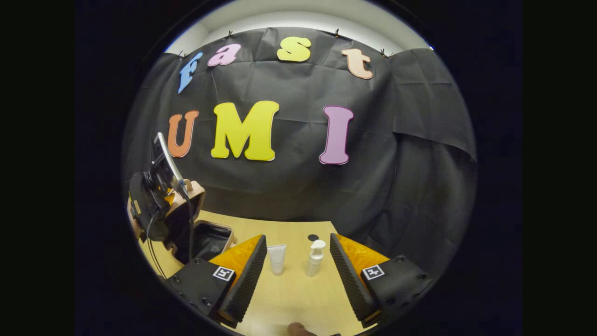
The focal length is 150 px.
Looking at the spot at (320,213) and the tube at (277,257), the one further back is the spot at (320,213).
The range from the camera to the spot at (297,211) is 841 mm.
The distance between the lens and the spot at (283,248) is 392 mm.
